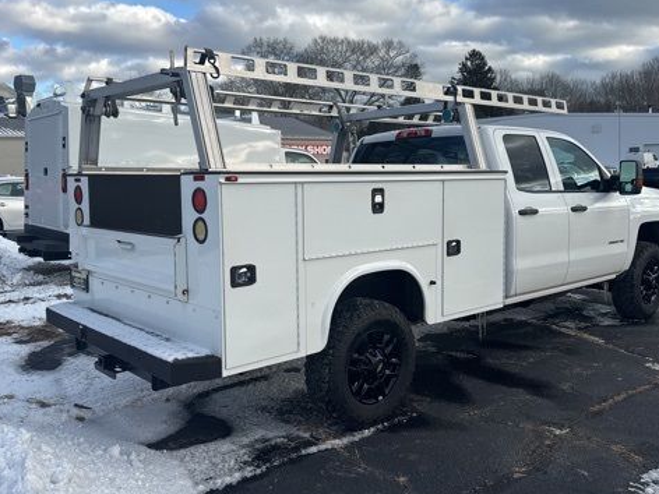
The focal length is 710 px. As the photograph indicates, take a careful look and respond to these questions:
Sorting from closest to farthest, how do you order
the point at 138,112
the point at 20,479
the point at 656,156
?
the point at 20,479
the point at 138,112
the point at 656,156

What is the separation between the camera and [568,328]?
7.56 m

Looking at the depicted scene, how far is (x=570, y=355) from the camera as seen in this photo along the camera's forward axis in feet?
21.7

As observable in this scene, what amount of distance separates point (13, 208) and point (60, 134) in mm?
6117

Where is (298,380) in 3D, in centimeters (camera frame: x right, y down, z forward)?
(-25, 108, 577)

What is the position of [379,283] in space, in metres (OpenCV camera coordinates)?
(0.35, 0.26, 5.08)

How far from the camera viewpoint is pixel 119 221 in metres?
4.80

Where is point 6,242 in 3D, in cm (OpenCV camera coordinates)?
(-598, -9, 1312)

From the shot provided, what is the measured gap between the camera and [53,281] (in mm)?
10531

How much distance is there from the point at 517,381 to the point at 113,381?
327 centimetres

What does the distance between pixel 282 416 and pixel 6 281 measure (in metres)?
7.06

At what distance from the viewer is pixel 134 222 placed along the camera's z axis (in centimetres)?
463

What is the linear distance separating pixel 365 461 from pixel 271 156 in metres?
7.39

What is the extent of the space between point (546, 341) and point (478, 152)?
2456 mm

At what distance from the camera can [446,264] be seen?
516 cm

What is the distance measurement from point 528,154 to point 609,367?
1.98m

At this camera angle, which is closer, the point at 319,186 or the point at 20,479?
the point at 20,479

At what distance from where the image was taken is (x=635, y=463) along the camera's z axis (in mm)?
4298

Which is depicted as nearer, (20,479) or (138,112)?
(20,479)

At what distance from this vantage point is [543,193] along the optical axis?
6.18 m

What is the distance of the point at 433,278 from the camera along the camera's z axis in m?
5.07

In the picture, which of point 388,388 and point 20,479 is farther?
point 388,388

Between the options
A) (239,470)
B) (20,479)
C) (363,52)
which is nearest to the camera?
(20,479)
